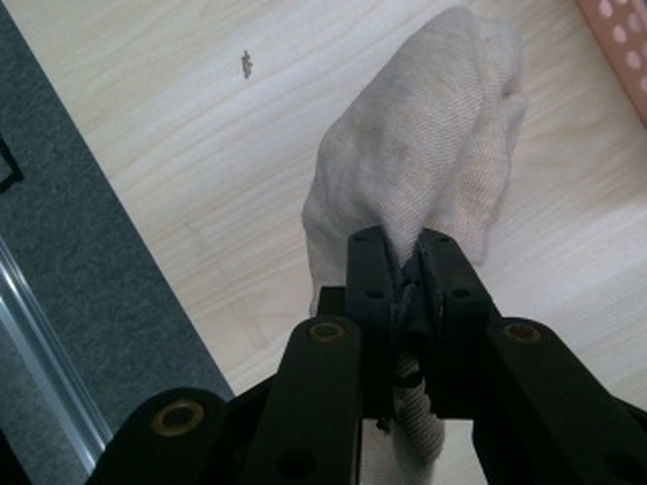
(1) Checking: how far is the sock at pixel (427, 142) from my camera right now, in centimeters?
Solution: approx. 10.2 centimeters
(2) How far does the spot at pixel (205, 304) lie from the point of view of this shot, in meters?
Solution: approx. 0.283 meters
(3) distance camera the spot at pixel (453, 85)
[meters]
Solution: approx. 0.104 meters
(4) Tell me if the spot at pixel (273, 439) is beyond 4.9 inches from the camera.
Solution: no
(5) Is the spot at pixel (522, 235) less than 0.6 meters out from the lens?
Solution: yes
